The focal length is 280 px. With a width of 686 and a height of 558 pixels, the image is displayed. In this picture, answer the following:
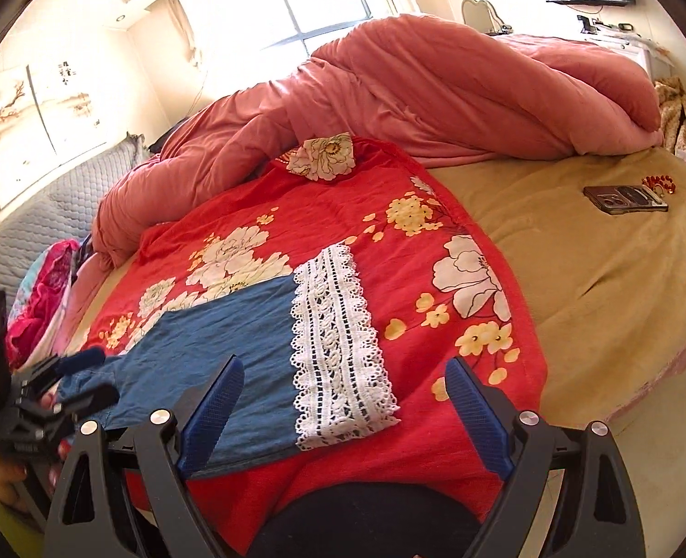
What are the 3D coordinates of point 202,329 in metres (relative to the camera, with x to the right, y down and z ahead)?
(-0.165, 0.058, 0.299)

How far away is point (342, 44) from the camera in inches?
18.90

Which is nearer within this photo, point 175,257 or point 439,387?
point 439,387

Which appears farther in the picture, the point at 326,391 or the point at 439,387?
the point at 326,391

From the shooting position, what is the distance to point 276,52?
2420mm

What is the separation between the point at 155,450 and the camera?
0.052 meters

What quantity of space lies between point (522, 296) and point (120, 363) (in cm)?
49.2

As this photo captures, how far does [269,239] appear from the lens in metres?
0.448

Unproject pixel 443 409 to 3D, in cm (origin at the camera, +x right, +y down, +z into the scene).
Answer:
(6.0, 7.8, 14.9)

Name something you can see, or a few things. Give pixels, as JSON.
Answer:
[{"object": "lace cuff", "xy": [340, 350]}, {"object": "bed", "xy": [599, 281]}, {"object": "dark case", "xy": [625, 199]}]

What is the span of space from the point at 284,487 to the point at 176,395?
144 millimetres

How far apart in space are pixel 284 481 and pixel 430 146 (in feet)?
1.720

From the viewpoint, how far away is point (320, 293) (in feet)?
0.830

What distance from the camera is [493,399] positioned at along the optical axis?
0.249ft

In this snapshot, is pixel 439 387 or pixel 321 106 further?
pixel 321 106

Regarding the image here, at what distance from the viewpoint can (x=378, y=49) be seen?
38.9cm

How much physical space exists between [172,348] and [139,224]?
674mm

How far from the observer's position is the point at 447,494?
120 millimetres
